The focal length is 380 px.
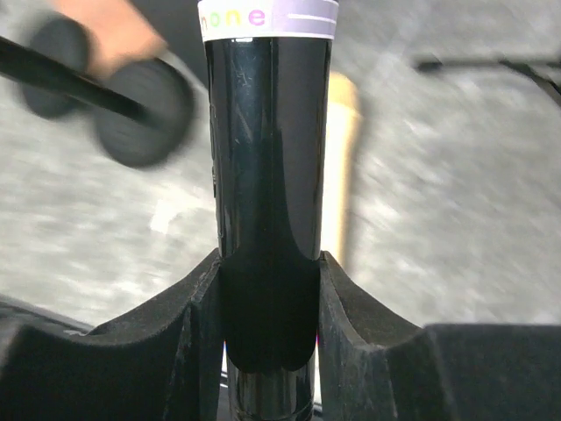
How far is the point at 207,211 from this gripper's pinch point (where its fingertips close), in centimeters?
22.4

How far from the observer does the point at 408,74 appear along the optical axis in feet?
1.084

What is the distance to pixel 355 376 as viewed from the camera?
0.177ft

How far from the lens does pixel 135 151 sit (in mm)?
371

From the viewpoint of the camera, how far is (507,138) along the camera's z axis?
12.07 inches

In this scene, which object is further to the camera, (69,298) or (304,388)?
(69,298)

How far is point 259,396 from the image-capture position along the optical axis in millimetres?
122

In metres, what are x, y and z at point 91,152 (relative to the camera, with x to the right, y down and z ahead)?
(-0.198, -0.061, 0.401)

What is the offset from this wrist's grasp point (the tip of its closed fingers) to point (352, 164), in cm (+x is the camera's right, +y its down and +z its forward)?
(6.7, -5.9, 18.5)

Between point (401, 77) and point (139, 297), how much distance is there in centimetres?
31.8

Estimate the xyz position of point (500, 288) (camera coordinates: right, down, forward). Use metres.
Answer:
(0.175, 0.062, 0.297)

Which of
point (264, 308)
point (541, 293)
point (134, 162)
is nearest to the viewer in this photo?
point (264, 308)

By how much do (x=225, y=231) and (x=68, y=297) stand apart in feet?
1.164

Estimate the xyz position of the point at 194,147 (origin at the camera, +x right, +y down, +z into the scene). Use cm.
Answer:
(-8.4, -6.1, 37.2)

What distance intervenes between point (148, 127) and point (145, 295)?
0.529 feet

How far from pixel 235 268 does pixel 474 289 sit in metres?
0.260

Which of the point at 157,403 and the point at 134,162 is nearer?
the point at 157,403

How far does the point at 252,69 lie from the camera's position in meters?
0.089

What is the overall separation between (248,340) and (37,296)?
0.379 meters

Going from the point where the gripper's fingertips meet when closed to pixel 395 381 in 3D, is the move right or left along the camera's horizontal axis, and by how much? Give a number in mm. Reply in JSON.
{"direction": "right", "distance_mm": 17}

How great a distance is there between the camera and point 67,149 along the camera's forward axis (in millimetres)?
408

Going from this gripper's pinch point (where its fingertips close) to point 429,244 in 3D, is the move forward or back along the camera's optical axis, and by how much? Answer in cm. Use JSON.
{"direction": "forward", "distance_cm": 16.3}

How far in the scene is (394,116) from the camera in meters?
0.330

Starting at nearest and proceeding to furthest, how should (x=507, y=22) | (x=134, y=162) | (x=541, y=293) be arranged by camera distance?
(x=541, y=293) < (x=507, y=22) < (x=134, y=162)

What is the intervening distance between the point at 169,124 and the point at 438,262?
0.271 meters

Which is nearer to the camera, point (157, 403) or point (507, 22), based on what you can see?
point (157, 403)

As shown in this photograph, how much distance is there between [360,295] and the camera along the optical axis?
9.5 cm
